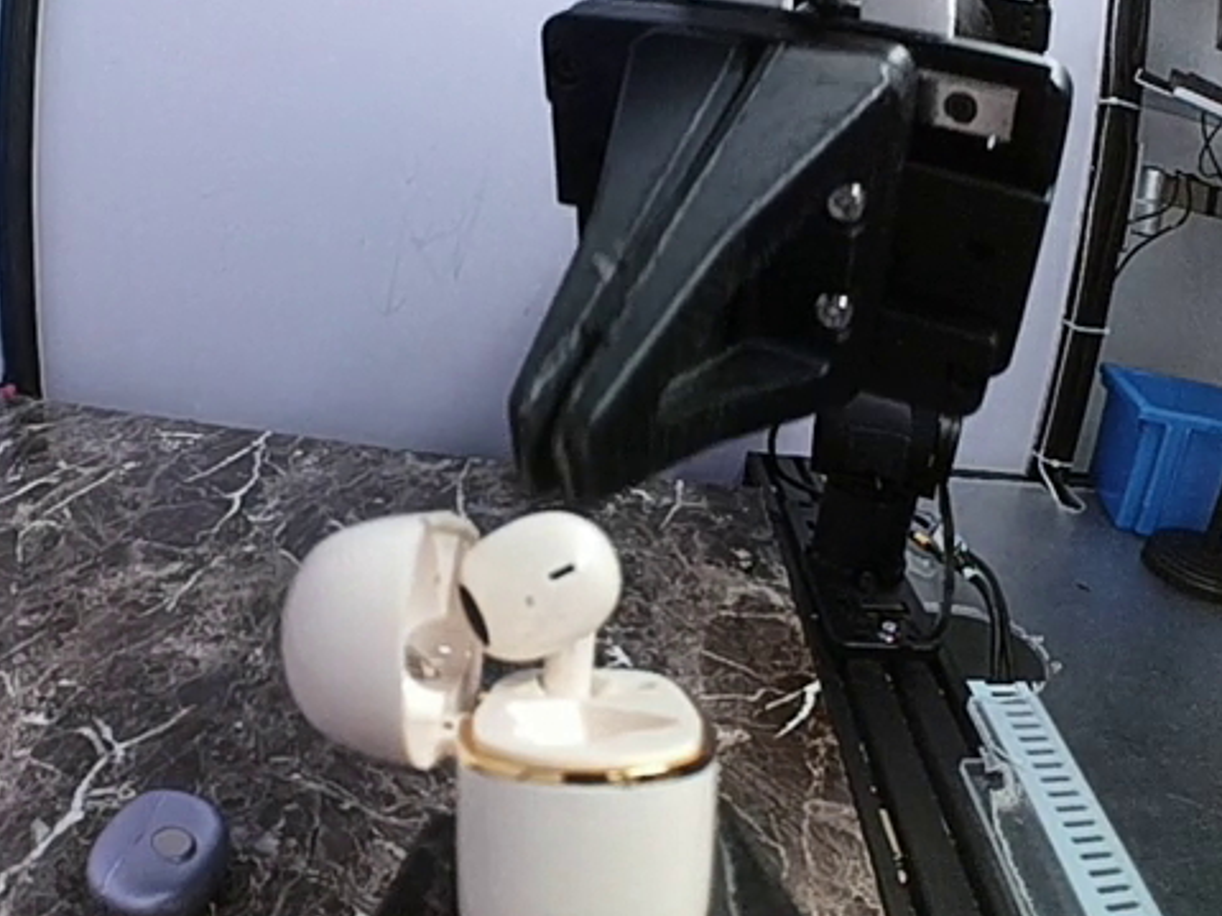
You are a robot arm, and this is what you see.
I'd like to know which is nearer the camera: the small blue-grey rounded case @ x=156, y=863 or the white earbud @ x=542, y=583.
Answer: the white earbud
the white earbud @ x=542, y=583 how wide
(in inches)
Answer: around 0.6 in
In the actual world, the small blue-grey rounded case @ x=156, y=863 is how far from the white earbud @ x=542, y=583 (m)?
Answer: around 0.263 m
